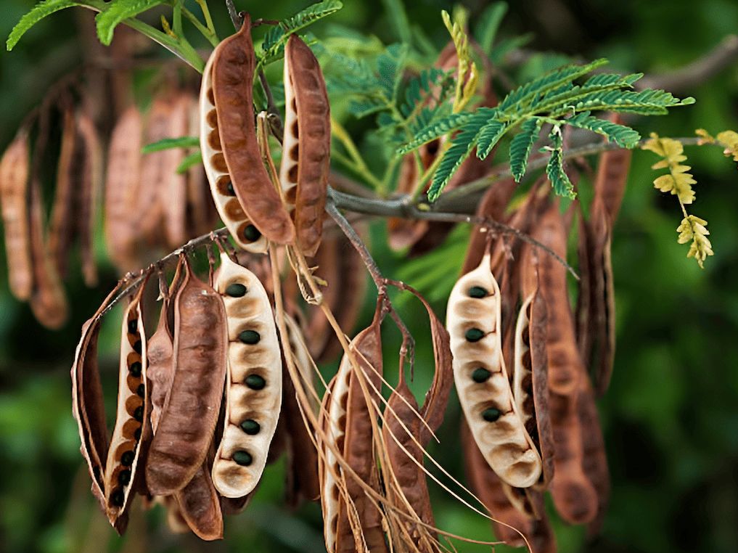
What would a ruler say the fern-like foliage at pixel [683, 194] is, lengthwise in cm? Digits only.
5.9

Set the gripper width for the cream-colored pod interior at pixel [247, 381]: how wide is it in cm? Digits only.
2.2

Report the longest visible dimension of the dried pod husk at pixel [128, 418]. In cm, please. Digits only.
11.0

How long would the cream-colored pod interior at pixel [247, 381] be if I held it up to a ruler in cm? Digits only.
9.3

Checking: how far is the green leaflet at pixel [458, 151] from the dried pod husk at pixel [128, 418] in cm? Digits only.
18.4

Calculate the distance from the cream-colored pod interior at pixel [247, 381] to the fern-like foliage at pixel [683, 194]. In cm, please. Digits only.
19.8

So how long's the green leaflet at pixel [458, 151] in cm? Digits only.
4.8

